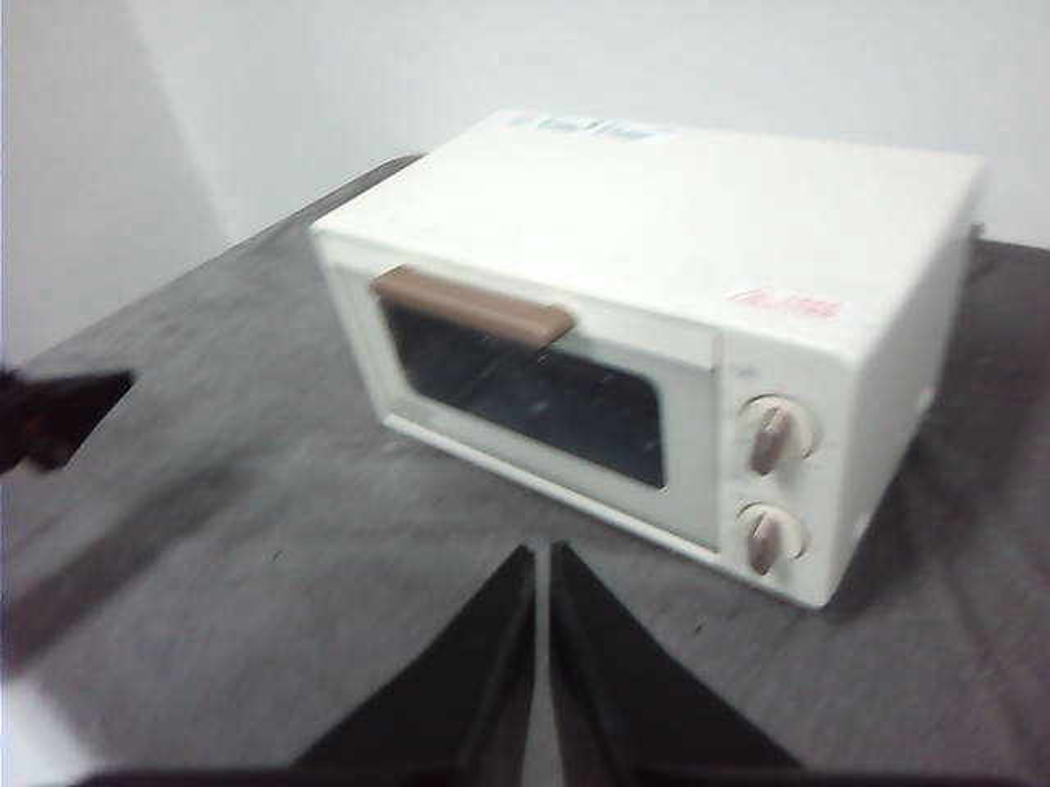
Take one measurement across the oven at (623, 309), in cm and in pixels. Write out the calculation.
True size ≈ 27.8 cm
Edges: (543, 493), (702, 131)
Apparent size = sqrt((702 - 543)^2 + (493 - 131)^2) = 395 px
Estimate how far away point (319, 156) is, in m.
1.332
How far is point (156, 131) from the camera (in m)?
1.540
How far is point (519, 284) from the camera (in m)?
0.410
